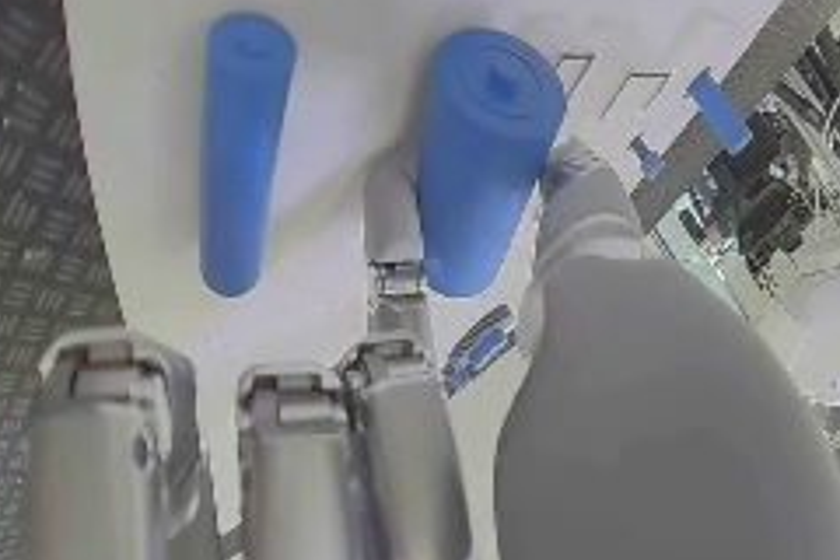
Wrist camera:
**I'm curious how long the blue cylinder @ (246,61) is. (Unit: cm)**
around 4.8 cm

